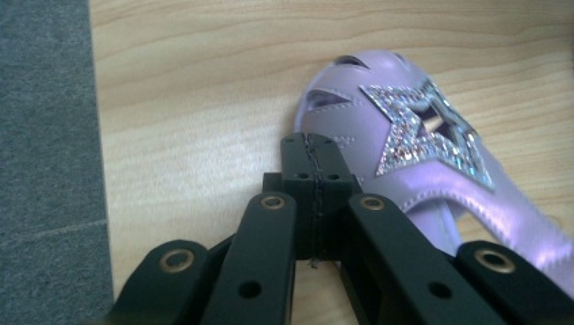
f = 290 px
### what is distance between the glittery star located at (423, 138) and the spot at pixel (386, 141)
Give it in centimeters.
1.5 centimeters

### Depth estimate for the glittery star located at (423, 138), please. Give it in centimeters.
10.4 centimeters

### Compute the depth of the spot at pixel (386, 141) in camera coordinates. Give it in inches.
4.0 inches

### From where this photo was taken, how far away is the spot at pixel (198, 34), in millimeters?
140 millimeters

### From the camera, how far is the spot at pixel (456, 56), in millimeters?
182 millimeters

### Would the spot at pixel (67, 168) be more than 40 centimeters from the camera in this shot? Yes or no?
Yes

